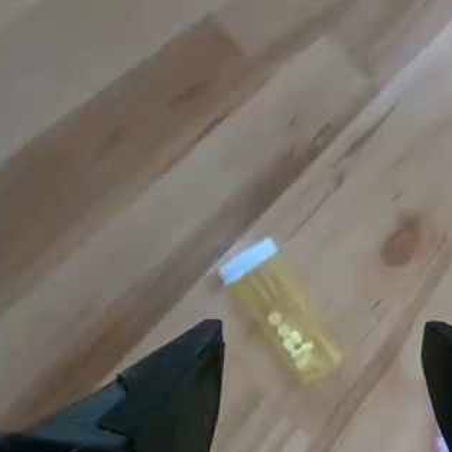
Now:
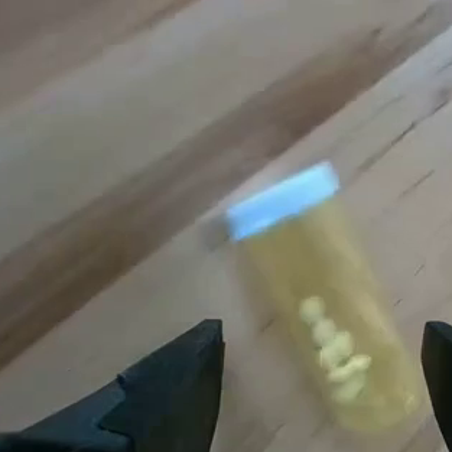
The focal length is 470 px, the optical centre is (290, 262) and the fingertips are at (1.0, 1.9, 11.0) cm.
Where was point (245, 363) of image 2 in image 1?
[239, 354]
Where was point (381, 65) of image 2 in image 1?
[298, 168]
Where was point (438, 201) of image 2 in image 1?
[345, 243]
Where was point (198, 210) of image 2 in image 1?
[200, 273]
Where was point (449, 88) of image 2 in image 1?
[342, 174]
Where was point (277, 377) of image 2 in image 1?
[260, 360]
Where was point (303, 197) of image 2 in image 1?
[260, 256]
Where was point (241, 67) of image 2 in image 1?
[214, 187]
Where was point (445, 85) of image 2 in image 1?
[340, 172]
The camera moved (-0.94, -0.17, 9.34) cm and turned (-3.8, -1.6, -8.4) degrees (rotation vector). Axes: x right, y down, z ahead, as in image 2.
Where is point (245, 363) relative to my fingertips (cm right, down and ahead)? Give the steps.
Same point in image 1: (239, 354)
Lens distortion: small
With the camera's turn undone = (239, 354) rotated by (3.8, 1.6, 8.4) degrees = (242, 315)
Disparity in y = 315 - 363 = -48 px
Pixels from centre = 315 - 262 = 53 px
Depth = (focal length × move down - pixels from centre × move ahead) / disparity = (470 × (-0.17) - 53 × 9.34) / (-48) = (-79.9 - 495.02) / (-48) = -574.92 / (-48) = 12.0 cm
Right of the camera = (x - centre x) × depth / focal length = (245 - 290) × 12.0 / 470 = -1.1 cm
Down from the camera = (y - centre y) × depth / focal length = (363 - 262) × 12.0 / 470 = 2.6 cm
From the fingertips = (right, down, depth) - fingertips = (-1.1, 2.6, 12.0) - (1.0, 1.9, 11.0) = (-2.1, 0.7, 1.0) cm
Between the fingers? maybe
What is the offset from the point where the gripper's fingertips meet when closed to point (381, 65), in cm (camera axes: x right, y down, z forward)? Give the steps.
Same point in image 1: (298, 168)
Lens distortion: small
With the camera's turn undone = (298, 168) rotated by (3.8, 1.6, 8.4) degrees = (328, 138)
Disparity in y = 138 - 65 = 73 px
Pixels from centre = 138 - 262 = -124 px
Depth = (focal length × move down - pixels from centre × move ahead) / disparity = (470 × (-0.17) - (-124) × 9.34) / 73 = (-79.9 - (-1158.16)) / 73 = 1078.26 / 73 = 14.8 cm
Right of the camera = (x - centre x) × depth / focal length = (381 - 290) × 14.8 / 470 = 2.9 cm
Down from the camera = (y - centre y) × depth / focal length = (65 - 262) × 14.8 / 470 = -6.2 cm
From the fingertips = (right, down, depth) - fingertips = (2.9, -6.2, 14.8) - (1.0, 1.9, 11.0) = (1.9, -8.1, 3.8) cm
Between the fingers? no
